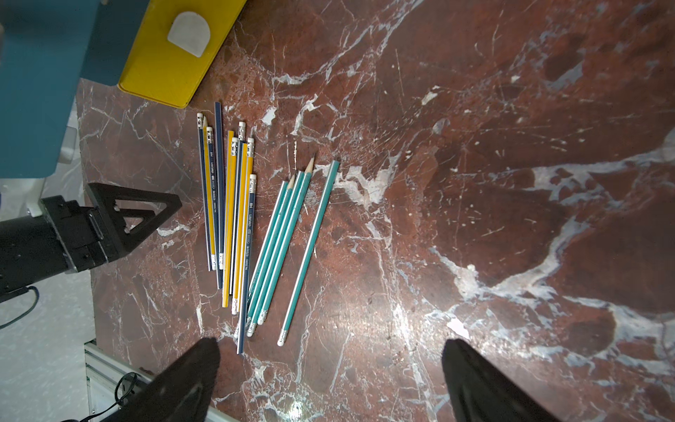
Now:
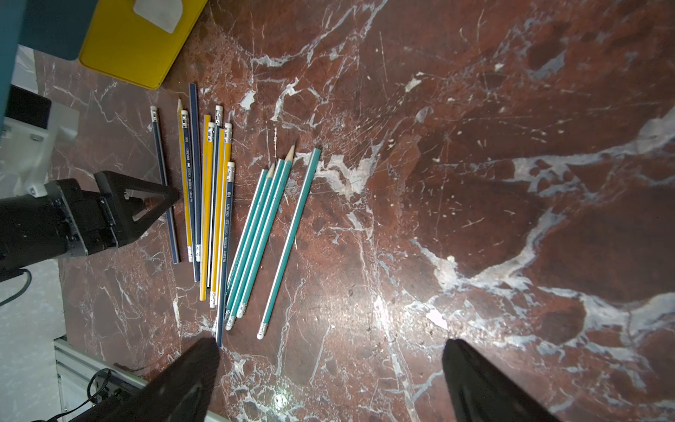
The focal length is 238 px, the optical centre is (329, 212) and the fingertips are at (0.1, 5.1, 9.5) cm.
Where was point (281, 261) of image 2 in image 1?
[301, 270]
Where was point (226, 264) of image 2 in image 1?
[247, 272]
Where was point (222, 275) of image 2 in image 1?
[244, 283]
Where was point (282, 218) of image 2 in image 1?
[302, 227]
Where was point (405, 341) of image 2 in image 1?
[426, 350]
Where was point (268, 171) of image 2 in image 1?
[288, 182]
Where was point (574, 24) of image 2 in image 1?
[591, 36]
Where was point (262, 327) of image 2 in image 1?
[282, 334]
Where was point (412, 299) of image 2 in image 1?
[432, 308]
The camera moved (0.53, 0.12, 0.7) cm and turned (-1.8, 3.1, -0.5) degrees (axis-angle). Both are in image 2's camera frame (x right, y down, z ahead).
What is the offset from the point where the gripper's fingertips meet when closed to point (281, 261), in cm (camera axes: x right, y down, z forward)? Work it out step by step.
In image 1: (301, 270)
Lens distortion: small
Without the rotation = (301, 270) rotated by (1.8, -3.1, 0.5) degrees = (288, 262)
Disparity in x = 288 - 281 = 7 px, too small to triangulate
Estimated depth ~ 22.6 cm
Right of the camera ~ -4.6 cm
Down from the camera ~ 4.4 cm
Offset = (right, down, depth) - fingertips = (-4.6, 4.4, 22.6) - (0.1, 5.1, 9.5) = (-4.7, -0.7, 13.1) cm
Between the fingers? no
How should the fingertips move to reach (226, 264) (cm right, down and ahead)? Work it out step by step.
In image 1: (247, 272)
Lens distortion: small
Without the rotation = (247, 272) rotated by (1.8, -3.1, 0.5) degrees = (232, 264)
Disparity in x = 232 - 226 = 6 px, too small to triangulate
Estimated depth ~ 25.7 cm
Right of the camera ~ -11.2 cm
Down from the camera ~ 5.3 cm
Offset = (right, down, depth) - fingertips = (-11.2, 5.3, 25.7) - (0.1, 5.1, 9.5) = (-11.3, 0.2, 16.2) cm
Between the fingers? no
